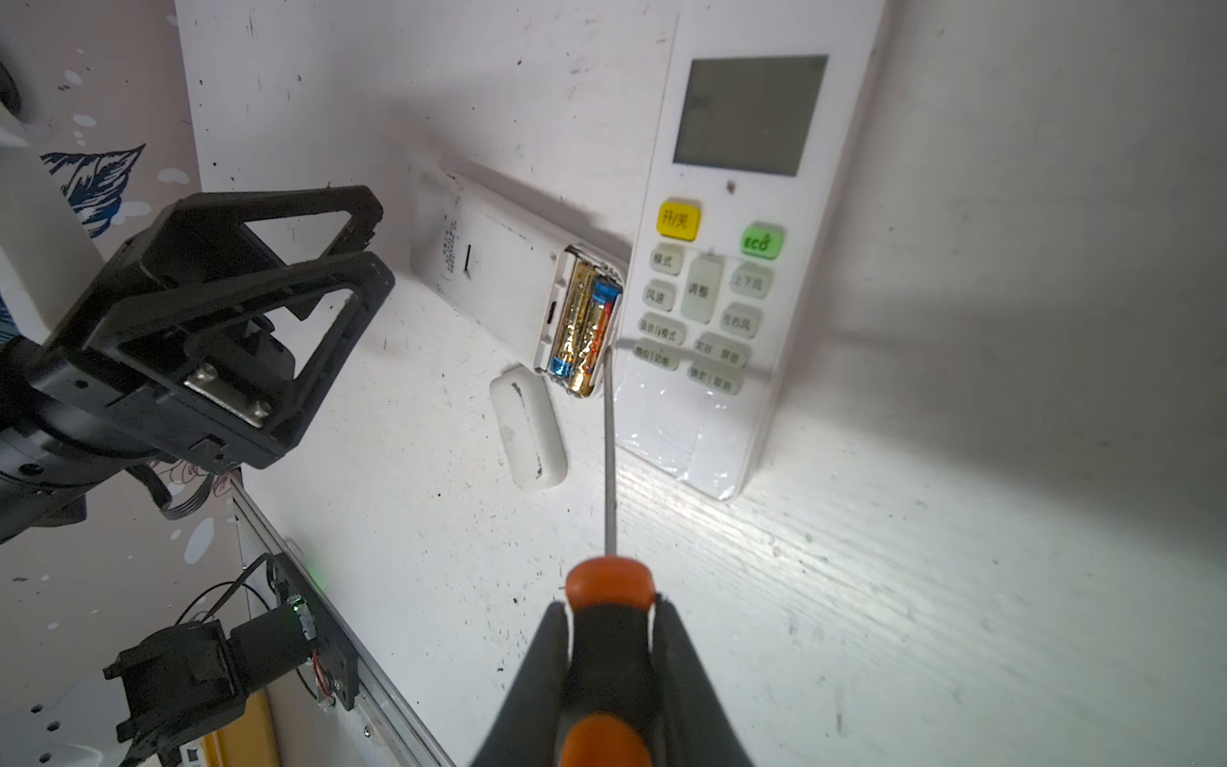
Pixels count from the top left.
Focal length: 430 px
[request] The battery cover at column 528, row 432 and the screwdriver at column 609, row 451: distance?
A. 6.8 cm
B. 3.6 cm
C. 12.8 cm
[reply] A
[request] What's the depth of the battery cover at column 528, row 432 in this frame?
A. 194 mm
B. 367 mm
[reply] A
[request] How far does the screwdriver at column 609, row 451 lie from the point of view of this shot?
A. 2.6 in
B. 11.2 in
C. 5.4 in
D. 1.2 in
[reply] C
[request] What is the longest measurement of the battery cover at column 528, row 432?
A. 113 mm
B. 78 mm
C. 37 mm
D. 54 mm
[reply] D
